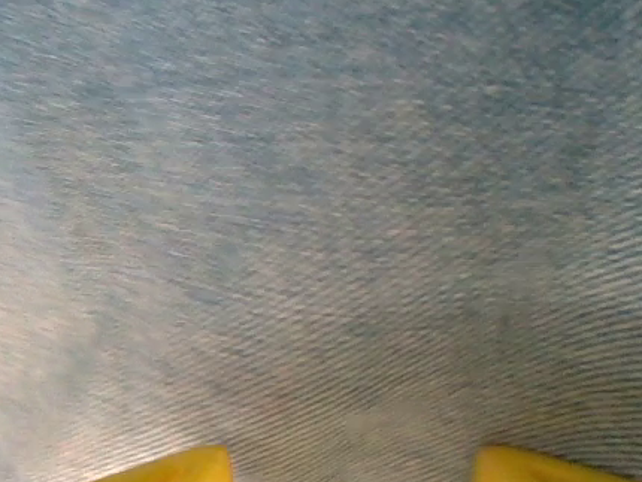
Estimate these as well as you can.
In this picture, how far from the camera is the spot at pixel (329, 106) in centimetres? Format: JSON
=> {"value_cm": 8.0}
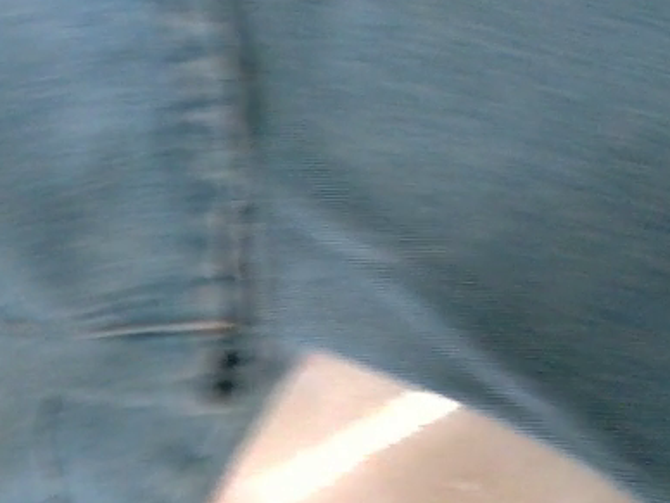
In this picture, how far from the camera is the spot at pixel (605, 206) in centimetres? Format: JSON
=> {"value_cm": 15.4}
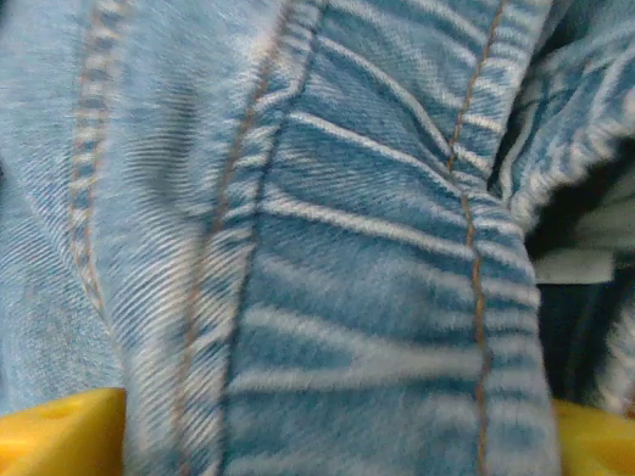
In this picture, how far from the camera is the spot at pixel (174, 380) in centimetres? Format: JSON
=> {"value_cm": 6.9}
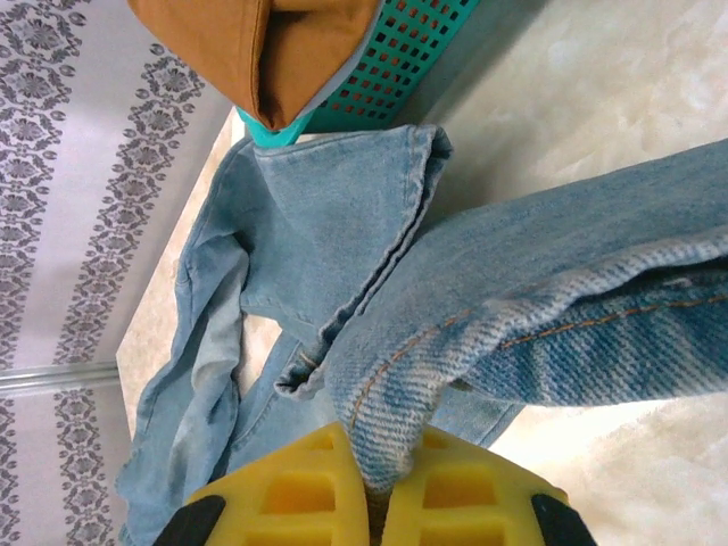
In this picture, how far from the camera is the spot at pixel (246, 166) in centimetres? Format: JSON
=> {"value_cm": 40.1}
